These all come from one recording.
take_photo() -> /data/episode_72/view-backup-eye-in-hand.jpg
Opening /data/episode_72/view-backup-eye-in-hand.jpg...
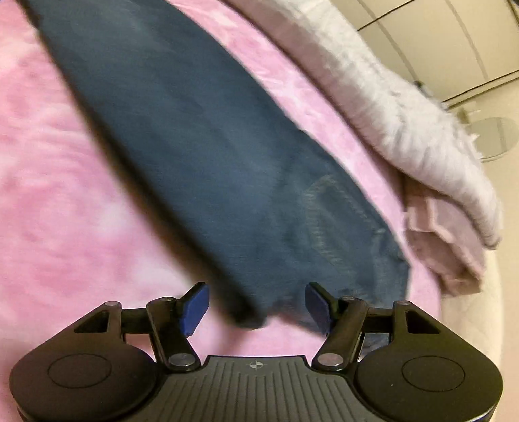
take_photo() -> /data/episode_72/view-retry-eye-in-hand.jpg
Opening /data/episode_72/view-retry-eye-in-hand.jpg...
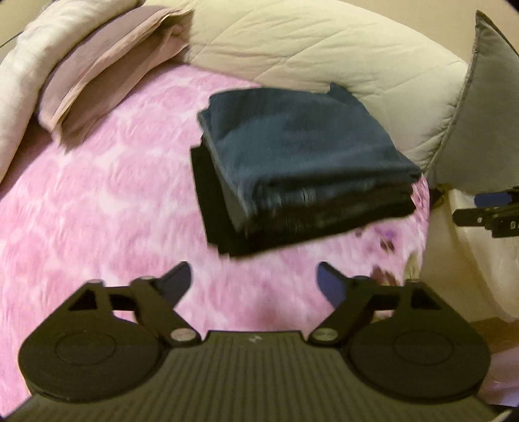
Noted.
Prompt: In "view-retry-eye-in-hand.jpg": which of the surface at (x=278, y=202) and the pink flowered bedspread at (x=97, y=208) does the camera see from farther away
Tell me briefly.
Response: I think the pink flowered bedspread at (x=97, y=208).

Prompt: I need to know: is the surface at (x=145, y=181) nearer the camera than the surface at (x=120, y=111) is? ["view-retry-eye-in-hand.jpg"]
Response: Yes

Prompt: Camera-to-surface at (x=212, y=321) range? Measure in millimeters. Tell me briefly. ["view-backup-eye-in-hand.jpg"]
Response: 168 mm from the camera.

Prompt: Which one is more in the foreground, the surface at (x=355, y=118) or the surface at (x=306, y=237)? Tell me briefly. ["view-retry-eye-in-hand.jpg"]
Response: The surface at (x=306, y=237), I think.

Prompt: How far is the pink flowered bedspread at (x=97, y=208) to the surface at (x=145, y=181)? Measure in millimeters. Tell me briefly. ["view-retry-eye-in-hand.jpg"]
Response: approx 97 mm

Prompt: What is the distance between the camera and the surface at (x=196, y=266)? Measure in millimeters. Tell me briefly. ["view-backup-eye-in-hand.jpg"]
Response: It's roughly 176 mm from the lens.

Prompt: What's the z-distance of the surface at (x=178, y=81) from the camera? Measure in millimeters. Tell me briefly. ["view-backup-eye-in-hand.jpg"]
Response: The camera is 220 mm from the surface at (x=178, y=81).

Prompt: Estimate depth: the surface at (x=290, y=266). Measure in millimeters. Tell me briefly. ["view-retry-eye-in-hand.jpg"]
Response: Maybe 345 mm.

